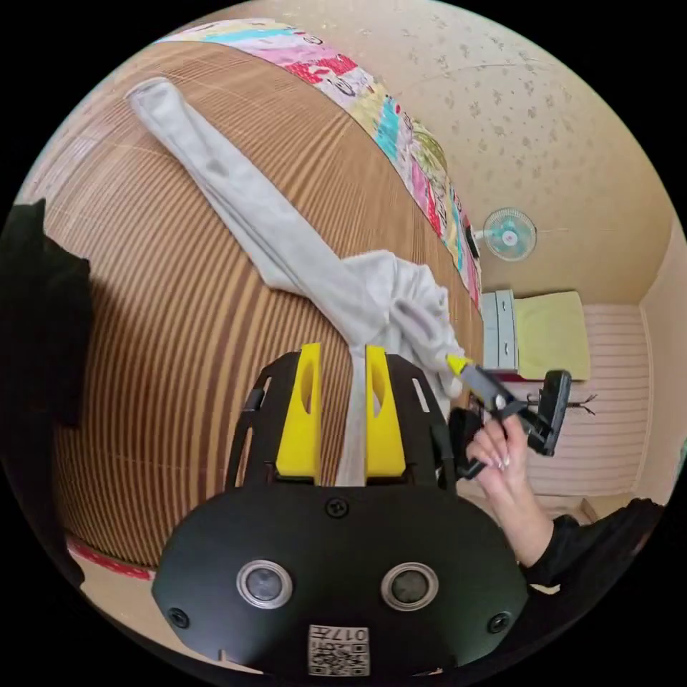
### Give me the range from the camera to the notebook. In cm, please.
no notebook in view

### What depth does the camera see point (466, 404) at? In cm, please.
~82.2 cm

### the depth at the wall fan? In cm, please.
~91.8 cm

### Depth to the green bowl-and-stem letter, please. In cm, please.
not found

